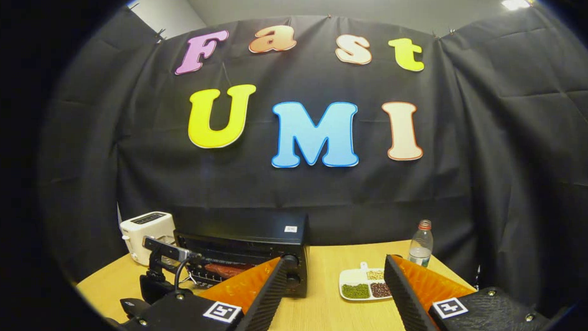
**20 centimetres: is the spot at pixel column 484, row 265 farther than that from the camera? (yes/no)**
yes

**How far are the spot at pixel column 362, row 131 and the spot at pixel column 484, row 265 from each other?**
89.2 centimetres

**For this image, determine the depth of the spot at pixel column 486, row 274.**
41.8 centimetres

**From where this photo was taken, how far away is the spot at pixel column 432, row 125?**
71.8 centimetres

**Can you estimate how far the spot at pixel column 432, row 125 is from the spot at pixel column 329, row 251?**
74.8 centimetres

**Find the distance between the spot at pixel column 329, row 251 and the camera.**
64.0 centimetres

